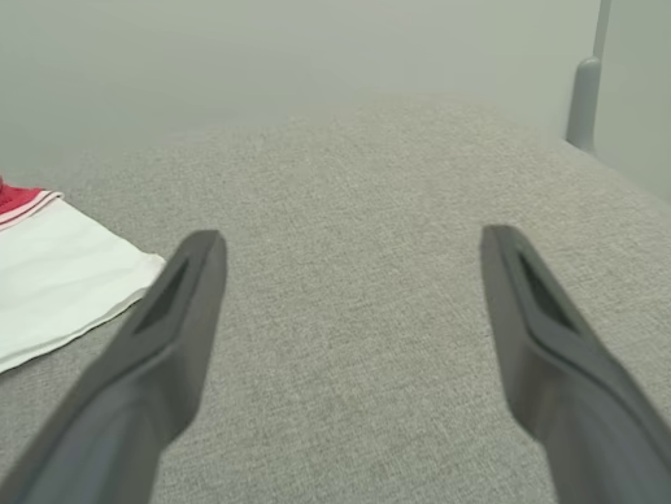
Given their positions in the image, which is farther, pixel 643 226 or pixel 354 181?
pixel 354 181

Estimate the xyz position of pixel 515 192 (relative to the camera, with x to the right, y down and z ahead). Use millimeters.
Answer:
(110, -36, 391)

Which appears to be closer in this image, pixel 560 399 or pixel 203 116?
pixel 560 399

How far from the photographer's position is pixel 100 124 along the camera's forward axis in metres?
0.762

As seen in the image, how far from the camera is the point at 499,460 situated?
0.242m

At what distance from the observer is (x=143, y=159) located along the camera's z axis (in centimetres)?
44.3

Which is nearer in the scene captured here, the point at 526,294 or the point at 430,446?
the point at 526,294

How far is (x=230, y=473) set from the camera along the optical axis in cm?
23.9

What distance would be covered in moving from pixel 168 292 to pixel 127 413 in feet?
0.074

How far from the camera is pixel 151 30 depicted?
722mm

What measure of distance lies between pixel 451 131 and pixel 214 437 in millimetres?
305

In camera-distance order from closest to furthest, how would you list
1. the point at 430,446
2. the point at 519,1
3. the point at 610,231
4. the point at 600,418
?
the point at 600,418
the point at 430,446
the point at 610,231
the point at 519,1

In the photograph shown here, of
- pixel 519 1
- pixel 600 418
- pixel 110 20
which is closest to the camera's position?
pixel 600 418

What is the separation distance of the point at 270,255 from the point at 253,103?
511mm

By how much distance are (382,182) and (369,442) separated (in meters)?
0.193

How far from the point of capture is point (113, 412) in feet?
0.238

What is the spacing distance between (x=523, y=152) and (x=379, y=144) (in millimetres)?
100

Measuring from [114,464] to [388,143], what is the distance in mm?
401

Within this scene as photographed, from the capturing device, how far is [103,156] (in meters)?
0.452

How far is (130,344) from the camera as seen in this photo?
8.2 cm

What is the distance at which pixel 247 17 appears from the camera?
74.9 cm

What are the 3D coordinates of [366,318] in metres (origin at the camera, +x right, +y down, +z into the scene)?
(0.014, 0.031, 0.299)

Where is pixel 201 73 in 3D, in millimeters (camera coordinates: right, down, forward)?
(-164, -218, 769)
